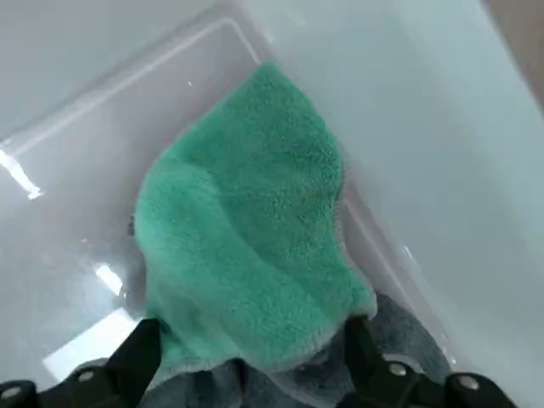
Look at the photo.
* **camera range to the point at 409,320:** 151mm
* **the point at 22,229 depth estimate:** 149mm
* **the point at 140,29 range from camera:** 149mm
